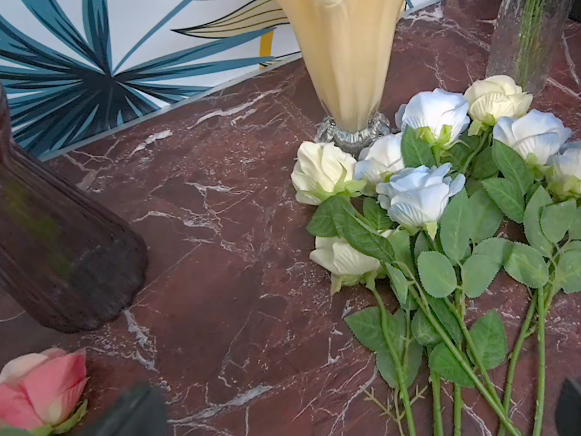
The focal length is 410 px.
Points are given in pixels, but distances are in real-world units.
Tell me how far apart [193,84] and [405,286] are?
0.424m

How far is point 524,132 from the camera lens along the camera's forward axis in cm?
39.1

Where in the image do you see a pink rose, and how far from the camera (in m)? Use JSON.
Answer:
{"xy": [39, 391], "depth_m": 0.367}

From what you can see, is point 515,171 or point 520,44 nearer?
point 515,171

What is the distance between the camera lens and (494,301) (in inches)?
14.76

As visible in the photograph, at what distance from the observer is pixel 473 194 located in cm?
39.3

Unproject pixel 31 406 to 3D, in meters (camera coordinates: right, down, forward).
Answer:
(-0.187, 0.127, 0.366)

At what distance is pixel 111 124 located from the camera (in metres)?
0.605

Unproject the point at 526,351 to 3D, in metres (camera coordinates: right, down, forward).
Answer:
(0.207, 0.109, 0.348)

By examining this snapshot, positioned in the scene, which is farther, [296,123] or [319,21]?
[296,123]

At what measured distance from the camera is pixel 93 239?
385mm

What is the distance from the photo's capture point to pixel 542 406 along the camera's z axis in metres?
0.320

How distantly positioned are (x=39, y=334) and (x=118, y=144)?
222 mm

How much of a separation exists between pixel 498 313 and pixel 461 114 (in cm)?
19.4

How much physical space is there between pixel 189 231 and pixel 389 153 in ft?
0.754

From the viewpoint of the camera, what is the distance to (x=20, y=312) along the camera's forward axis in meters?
0.464

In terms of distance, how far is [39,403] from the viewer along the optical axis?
14.47 inches

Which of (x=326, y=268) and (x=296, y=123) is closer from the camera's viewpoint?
(x=326, y=268)
